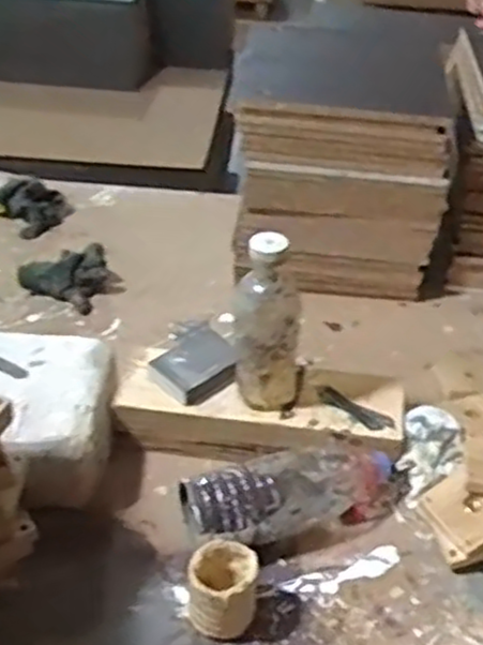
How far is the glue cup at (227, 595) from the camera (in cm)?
78.0
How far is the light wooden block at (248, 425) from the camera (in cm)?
97.4
